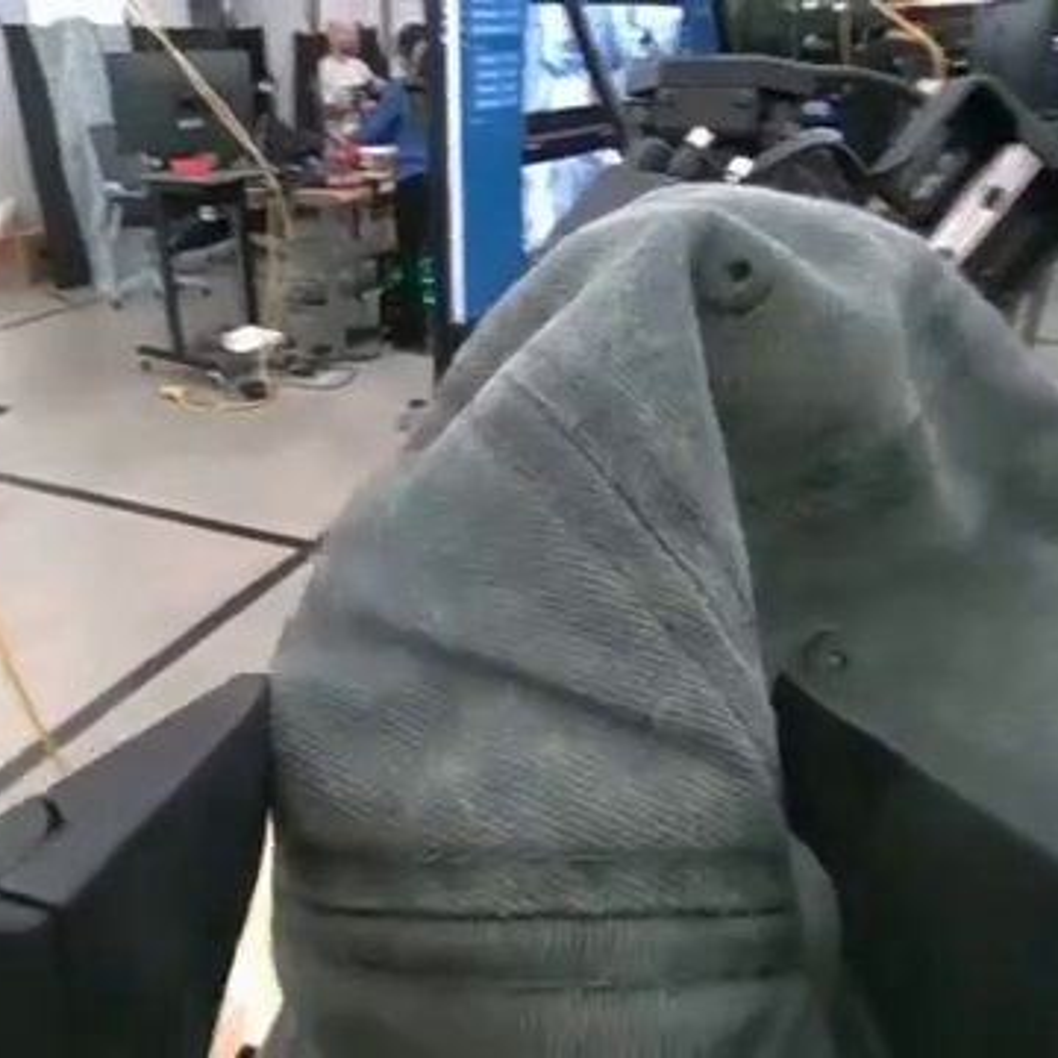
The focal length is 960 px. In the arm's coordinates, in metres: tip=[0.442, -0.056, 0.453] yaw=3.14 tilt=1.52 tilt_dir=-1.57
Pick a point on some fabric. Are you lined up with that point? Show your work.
Fabric: pixel (492, 774)
Spot straight below the gripper: (518, 705)
Gap right in the picture ≈ -0.004 m
Gap up in the picture ≈ -0.016 m
Picture right, in the arm's axes = (cos(yaw), sin(yaw)) = (cos(3.14), sin(3.14)) = (-1.000, 0.002)
Picture up, in the arm's axes = (-sin(yaw), cos(yaw)) = (-0.002, -1.000)
Move = gap right × picture right + gap up × picture up = -0.004 × (-1.000, 0.002) + (-0.016) × (-0.002, -1.000) = (0.004, 0.016) m
Target = tip + move = (0.442, -0.056) + (0.004, 0.016) = (0.446, -0.040) m
Length of the move = √(0.004² + 0.016²) = 0.016 m
Lined up (within 0.02 m)? 0.016 < 0.02, so yes
